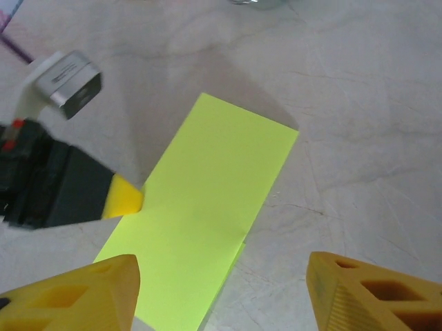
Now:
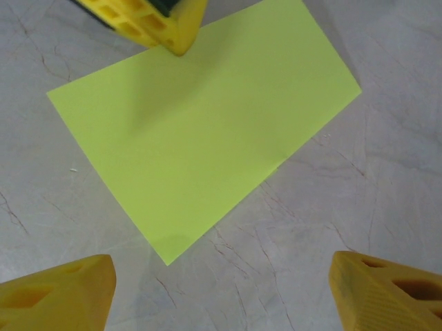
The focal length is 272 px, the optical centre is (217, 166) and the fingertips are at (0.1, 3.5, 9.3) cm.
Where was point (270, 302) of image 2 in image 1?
out of view
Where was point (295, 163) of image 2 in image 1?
[256, 234]
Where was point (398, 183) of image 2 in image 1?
[364, 203]
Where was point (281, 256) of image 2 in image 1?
[269, 320]
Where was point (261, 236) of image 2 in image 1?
[247, 308]
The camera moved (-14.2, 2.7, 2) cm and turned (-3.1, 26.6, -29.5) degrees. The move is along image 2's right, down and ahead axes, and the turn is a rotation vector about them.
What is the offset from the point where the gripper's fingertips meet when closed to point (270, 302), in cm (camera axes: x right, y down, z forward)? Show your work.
Same point in image 1: out of view, so can't triangulate
Estimated depth ≈ 15.1 cm
Right of the camera = (x − centre x) × depth ÷ focal length = (270 − 217) × 15.1 ÷ 272 = 2.9 cm
Down from the camera = (y − centre y) × depth ÷ focal length = (302 − 166) × 15.1 ÷ 272 = 7.5 cm
From the fingertips = (right, down, depth) − fingertips = (2.9, 7.5, 15.1) − (0.1, 3.5, 9.3) = (2.8, 4.0, 5.8) cm
Between the fingers? no
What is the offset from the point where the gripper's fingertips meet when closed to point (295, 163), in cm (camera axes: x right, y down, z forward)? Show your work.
Same point in image 1: (256, 234)
Lens distortion: small
Corrected for the turn = (256, 234) rotated by (3.1, -26.6, 29.5) degrees = (94, 200)
Parallax in x = 94 − 295 = -201 px
Pixels from centre = 94 − 217 = -123 px
Depth = (focal length × move right − pixels from centre × move ahead) ÷ parallax = (272 × (-14.2) − (-123) × 2) ÷ (-201) = (-3862.4 − (-246)) ÷ (-201) = -3616.4 ÷ (-201) = 18.0 cm
Right of the camera = (x − centre x) × depth ÷ focal length = (295 − 217) × 18.0 ÷ 272 = 5.2 cm
Down from the camera = (y − centre y) × depth ÷ focal length = (163 − 166) × 18.0 ÷ 272 = -0.2 cm
From the fingertips = (right, down, depth) − fingertips = (5.2, -0.2, 18.0) − (0.1, 3.5, 9.3) = (5.1, -3.7, 8.7) cm
Between the fingers? no
